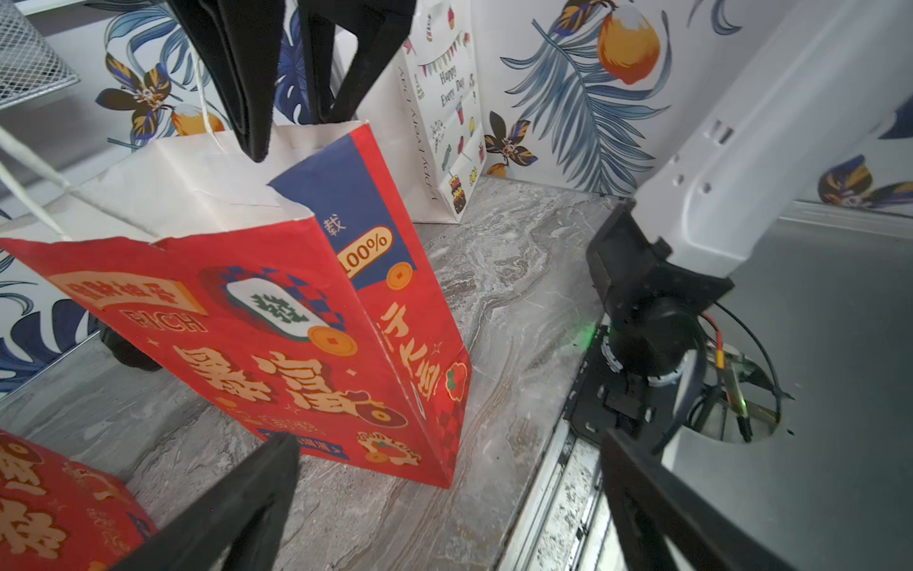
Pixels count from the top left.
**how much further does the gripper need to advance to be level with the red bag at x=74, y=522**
6.9cm

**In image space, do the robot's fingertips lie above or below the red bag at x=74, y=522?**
above

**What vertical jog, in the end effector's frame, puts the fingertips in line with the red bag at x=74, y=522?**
17.4cm down

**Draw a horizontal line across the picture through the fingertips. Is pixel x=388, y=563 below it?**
yes

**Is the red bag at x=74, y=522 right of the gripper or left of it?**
left

